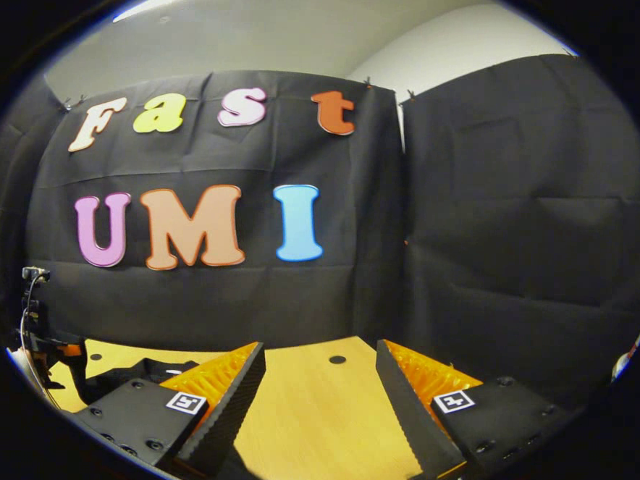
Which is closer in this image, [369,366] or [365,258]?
[369,366]

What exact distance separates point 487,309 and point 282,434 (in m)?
0.746

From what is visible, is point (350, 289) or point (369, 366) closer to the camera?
point (369, 366)

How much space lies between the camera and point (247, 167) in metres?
0.769

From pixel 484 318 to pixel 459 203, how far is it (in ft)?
1.553

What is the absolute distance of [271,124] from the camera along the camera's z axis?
79.5 cm

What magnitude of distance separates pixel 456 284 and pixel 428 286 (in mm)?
147

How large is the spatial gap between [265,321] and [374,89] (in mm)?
1245

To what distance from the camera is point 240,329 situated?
0.737 m

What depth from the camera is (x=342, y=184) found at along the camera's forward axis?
87.8cm

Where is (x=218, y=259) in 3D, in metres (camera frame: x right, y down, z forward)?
(-0.332, 0.067, 0.728)

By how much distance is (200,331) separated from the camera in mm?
692

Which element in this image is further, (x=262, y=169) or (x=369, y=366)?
(x=262, y=169)

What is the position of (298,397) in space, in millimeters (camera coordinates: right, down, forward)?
(-48, 412, 436)

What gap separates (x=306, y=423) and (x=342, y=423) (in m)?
0.072

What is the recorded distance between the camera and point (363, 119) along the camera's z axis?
0.898 m

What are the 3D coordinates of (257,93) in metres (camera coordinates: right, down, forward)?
(-0.249, -0.692, 0.787)

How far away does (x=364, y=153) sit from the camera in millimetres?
886

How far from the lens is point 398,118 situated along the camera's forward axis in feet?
3.160

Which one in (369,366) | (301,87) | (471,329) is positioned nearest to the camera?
(369,366)

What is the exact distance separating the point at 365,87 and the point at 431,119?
1.232 feet

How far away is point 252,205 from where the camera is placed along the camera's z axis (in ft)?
2.540

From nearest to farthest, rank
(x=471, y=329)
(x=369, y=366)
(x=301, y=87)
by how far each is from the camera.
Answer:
(x=369, y=366)
(x=471, y=329)
(x=301, y=87)
